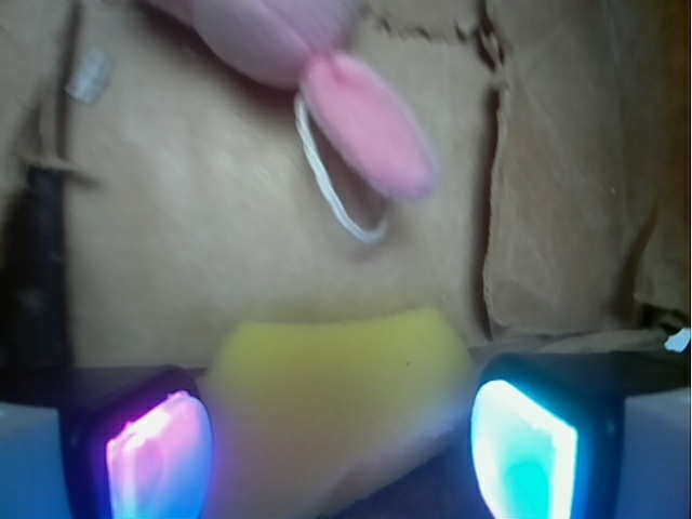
<question>What is the true 3D distance from the spot at pixel [689, 334] to the spot at pixel [45, 21]?
[a] 0.119 m
[b] 0.177 m
[c] 0.054 m
[d] 0.080 m</question>
<answer>[b] 0.177 m</answer>
<question>What's the 3D distance the spot at pixel [428, 384] to the spot at pixel [547, 191]?
[a] 0.098 m
[b] 0.038 m
[c] 0.061 m</question>
<answer>[c] 0.061 m</answer>
<question>is the camera less than 0.04 m away from the spot at pixel [237, 444]
[a] Yes
[b] No</question>
<answer>[b] No</answer>
